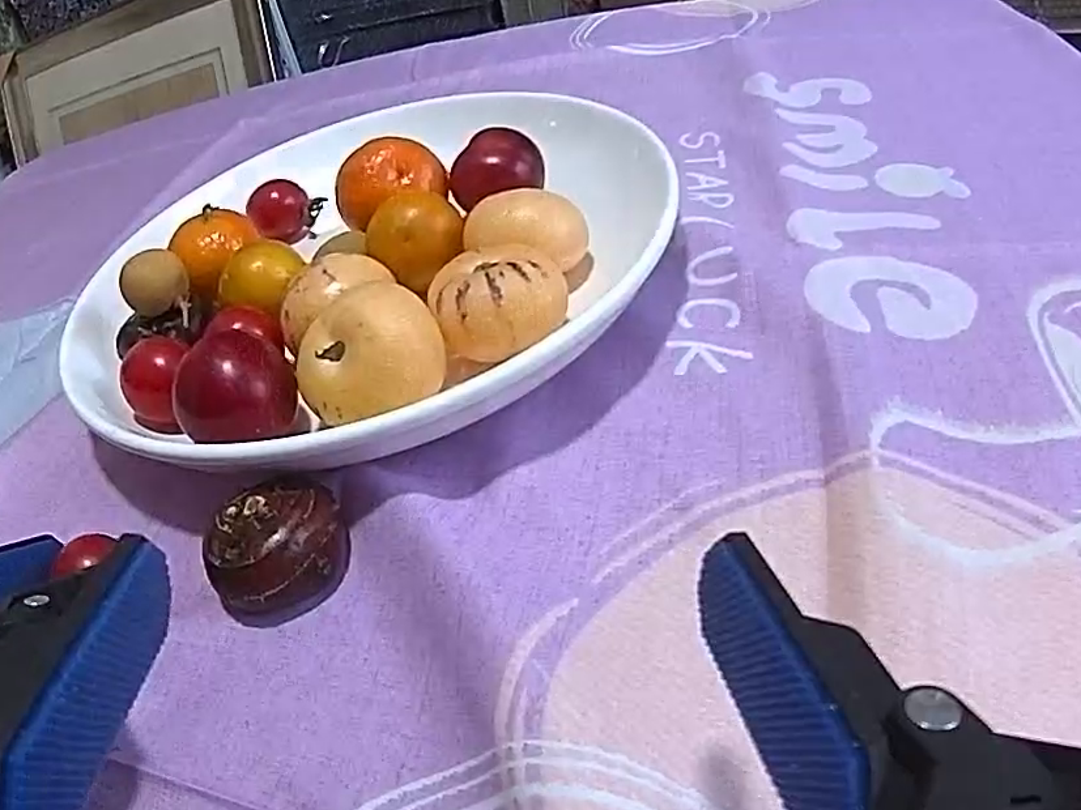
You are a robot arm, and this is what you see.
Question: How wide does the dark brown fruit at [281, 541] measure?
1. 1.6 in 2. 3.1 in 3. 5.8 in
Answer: 1. 1.6 in

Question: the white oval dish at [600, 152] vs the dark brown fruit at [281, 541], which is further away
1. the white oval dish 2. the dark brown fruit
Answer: 1. the white oval dish

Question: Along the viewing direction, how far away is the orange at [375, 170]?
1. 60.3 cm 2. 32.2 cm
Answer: 2. 32.2 cm

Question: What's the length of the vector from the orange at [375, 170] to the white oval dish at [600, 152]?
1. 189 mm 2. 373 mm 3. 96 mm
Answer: 3. 96 mm

